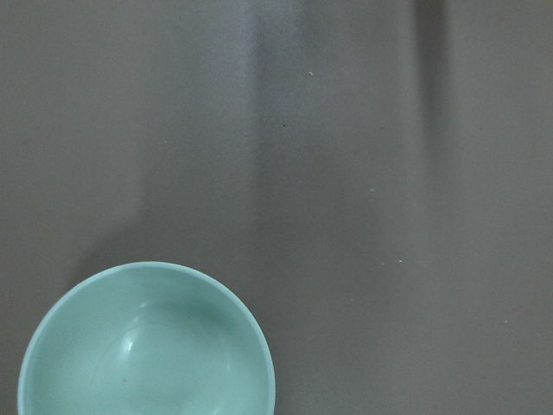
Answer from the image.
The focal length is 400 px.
**Question:** Depth estimate for pixel (45, 47), please. (Unit: cm) Just the number.
**Answer:** 28.8

**Question:** Camera distance of pixel (143, 17) (cm)? Just the number.
**Answer:** 29.2

**Question:** What is the distance between the camera and pixel (28, 157) (cm)? Just the number.
**Answer:** 27.9

**Question:** How far back from the lens is pixel (133, 270) (cm)? Just the number.
**Answer:** 22.4

**Question:** From where this photo was taken, how far away is pixel (59, 284) (cm)? Just the number.
**Answer:** 27.0

**Question:** distance from camera to pixel (232, 394) (cm)? Just the number.
**Answer:** 25.2

**Question:** Distance of pixel (143, 17) relative to pixel (59, 284) (cm)? Just the number.
**Answer:** 19.9

